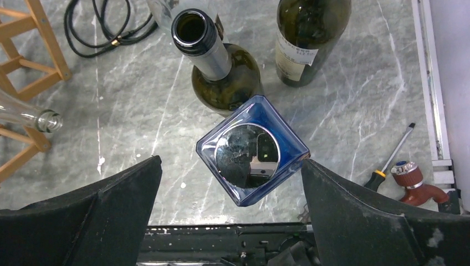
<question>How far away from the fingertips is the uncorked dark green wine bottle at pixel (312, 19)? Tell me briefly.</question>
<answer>About 166 mm straight-line.</answer>
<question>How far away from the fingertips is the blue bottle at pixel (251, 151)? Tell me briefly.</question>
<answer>About 16 mm straight-line.</answer>
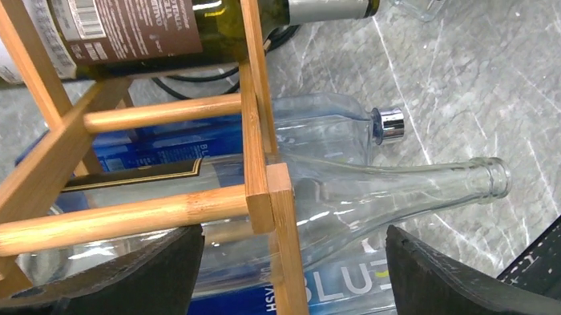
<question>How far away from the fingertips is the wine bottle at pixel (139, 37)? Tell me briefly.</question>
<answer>About 161 mm straight-line.</answer>
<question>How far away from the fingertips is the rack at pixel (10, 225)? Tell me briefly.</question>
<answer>About 106 mm straight-line.</answer>
